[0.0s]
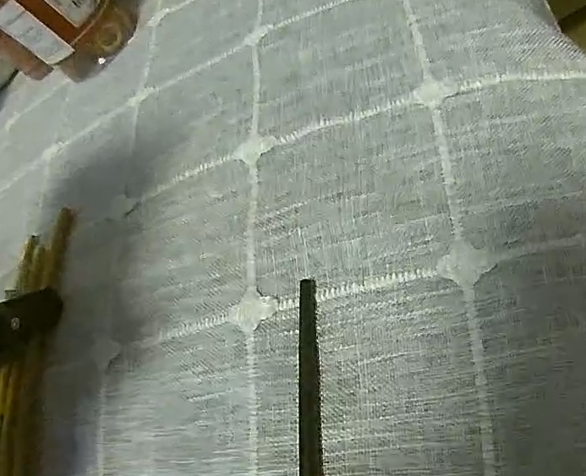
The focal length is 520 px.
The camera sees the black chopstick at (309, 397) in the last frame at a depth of 14.8 centimeters.
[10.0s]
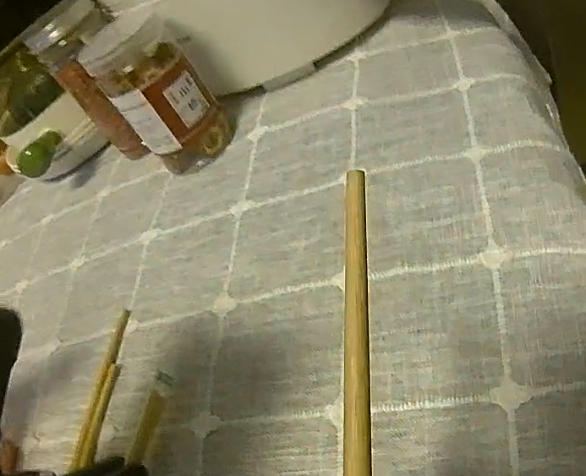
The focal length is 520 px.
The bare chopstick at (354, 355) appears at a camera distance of 13.7 centimeters.
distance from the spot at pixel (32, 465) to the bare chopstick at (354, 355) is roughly 25.2 centimeters
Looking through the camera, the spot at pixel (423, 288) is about 23.2 centimeters away.
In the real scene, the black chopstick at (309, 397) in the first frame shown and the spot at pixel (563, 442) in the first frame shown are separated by 7.4 centimeters, point to point.
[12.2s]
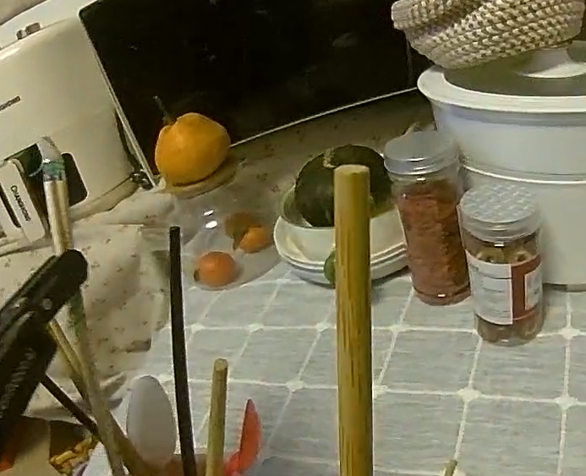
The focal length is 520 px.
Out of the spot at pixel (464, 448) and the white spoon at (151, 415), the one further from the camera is the spot at pixel (464, 448).
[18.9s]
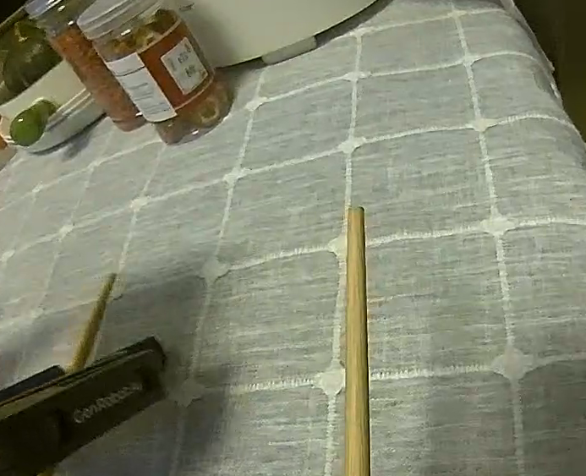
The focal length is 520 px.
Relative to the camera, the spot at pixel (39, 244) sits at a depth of 37.4 centimeters.
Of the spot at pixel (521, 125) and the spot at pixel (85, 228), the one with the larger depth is the spot at pixel (85, 228).
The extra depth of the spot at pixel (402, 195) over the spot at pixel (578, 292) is 6.9 centimeters.
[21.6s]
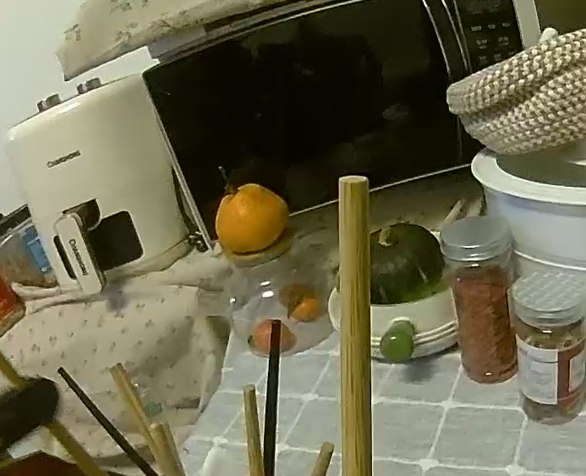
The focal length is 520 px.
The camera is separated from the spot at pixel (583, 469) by 32.0 centimeters.
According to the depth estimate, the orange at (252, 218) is 54.5 centimeters from the camera.
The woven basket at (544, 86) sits 37.5 centimeters from the camera.
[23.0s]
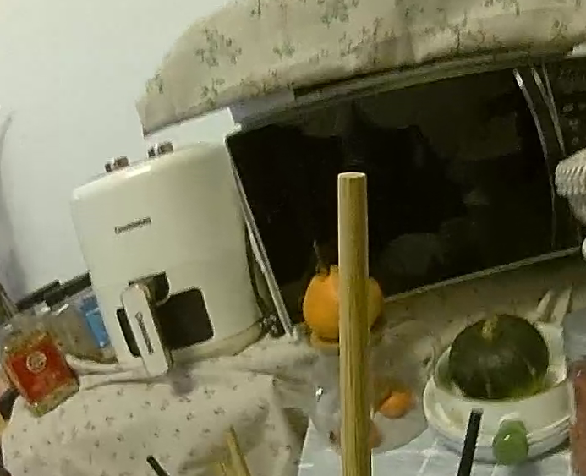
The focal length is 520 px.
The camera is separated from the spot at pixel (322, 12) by 53.0 centimeters.
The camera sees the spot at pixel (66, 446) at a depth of 65.8 centimeters.
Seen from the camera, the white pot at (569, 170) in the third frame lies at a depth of 34.5 centimeters.
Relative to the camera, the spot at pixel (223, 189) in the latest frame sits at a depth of 71.1 centimeters.
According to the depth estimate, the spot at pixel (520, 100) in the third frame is 34.3 centimeters from the camera.
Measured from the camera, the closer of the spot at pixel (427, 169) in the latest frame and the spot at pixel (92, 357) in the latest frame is the spot at pixel (427, 169) in the latest frame.
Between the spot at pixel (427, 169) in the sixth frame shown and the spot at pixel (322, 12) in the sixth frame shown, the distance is 21.1 centimeters.
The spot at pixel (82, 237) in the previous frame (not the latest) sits 64.9 centimeters from the camera.
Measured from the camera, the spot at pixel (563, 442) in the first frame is 10.7 centimeters away.
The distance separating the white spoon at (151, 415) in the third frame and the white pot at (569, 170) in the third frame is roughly 32.6 centimeters.
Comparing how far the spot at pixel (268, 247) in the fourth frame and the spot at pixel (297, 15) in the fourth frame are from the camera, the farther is the spot at pixel (297, 15) in the fourth frame.
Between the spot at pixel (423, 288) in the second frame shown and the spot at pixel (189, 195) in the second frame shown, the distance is 19.4 centimeters.
